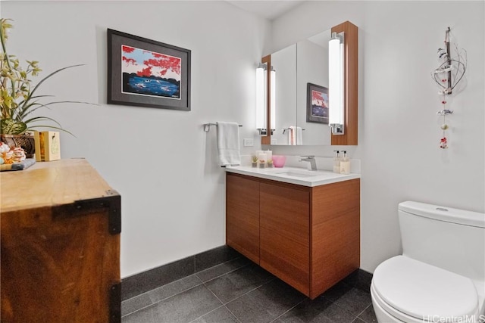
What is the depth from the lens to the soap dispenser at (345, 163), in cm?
183.8
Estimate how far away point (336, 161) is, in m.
1.898
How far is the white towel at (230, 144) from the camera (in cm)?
219.1
